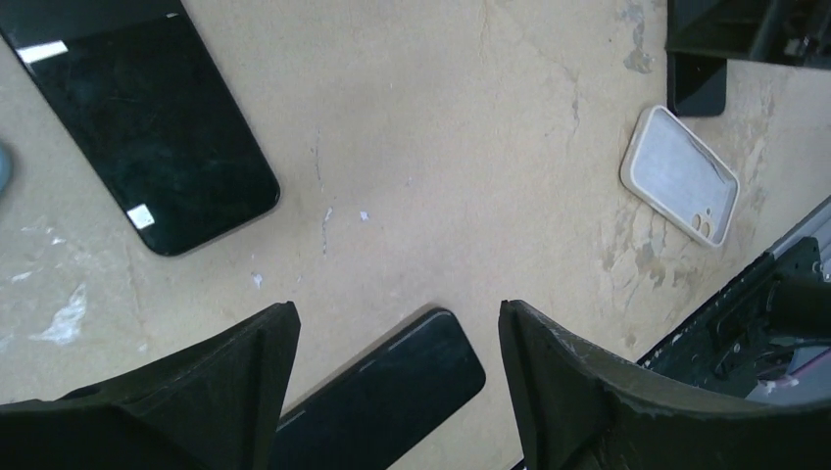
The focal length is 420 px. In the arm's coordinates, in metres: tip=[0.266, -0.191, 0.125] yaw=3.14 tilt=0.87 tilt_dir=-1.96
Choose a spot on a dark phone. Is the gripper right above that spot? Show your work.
Dark phone: pixel (376, 410)
Going straight down, the gripper lands at: (329, 273)
Offset right in the picture ≈ 0.029 m
Offset up in the picture ≈ -0.088 m
Picture right, in the arm's axes = (cos(yaw), sin(yaw)) = (cos(3.14), sin(3.14)) = (-1.000, 0.002)
Picture up, in the arm's axes = (-sin(yaw), cos(yaw)) = (-0.002, -1.000)
Move = offset right × picture right + offset up × picture up = 0.029 × (-1.000, 0.002) + (-0.088) × (-0.002, -1.000) = (-0.029, 0.088) m
Goal = tip + move = (0.266, -0.191) + (-0.029, 0.088) = (0.237, -0.103) m
Distance to move = √((-0.029)² + 0.088²) = 0.093 m
Lined up (within 0.02 m)? 0.093 ≥ 0.02, so no
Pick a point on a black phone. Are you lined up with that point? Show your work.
Black phone: pixel (114, 56)
Going straight down, the gripper lands at: (329, 273)
Offset right in the picture ≈ -0.101 m
Offset up in the picture ≈ 0.107 m
Picture right, in the arm's axes = (cos(yaw), sin(yaw)) = (cos(3.14), sin(3.14)) = (-1.000, 0.002)
Picture up, in the arm's axes = (-sin(yaw), cos(yaw)) = (-0.002, -1.000)
Move = offset right × picture right + offset up × picture up = -0.101 × (-1.000, 0.002) + 0.107 × (-0.002, -1.000) = (0.101, -0.107) m
Goal = tip + move = (0.266, -0.191) + (0.101, -0.107) = (0.367, -0.298) m
Distance to move = √(0.101² + (-0.107)²) = 0.147 m
Lined up (within 0.02 m)? 0.147 ≥ 0.02, so no
